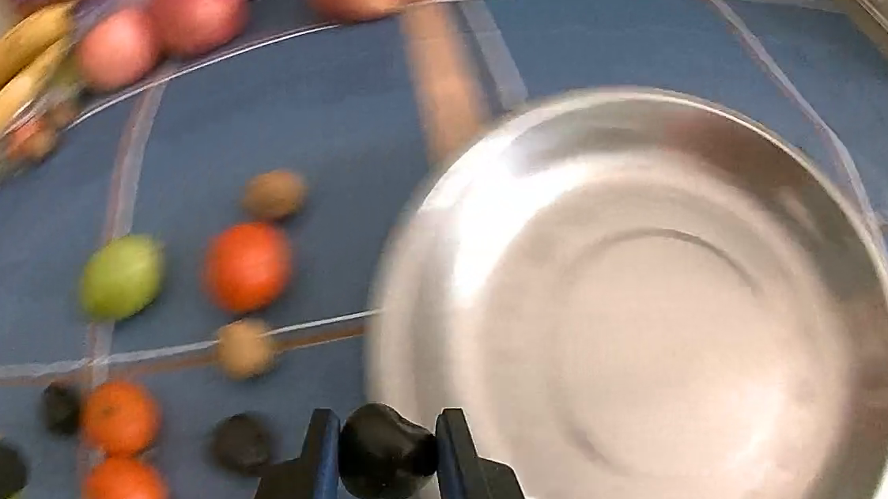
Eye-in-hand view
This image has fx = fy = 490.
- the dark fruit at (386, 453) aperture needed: 2.4 centimetres
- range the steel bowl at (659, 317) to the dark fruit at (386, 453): 13.4 centimetres
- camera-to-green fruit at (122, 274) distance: 20.8 centimetres
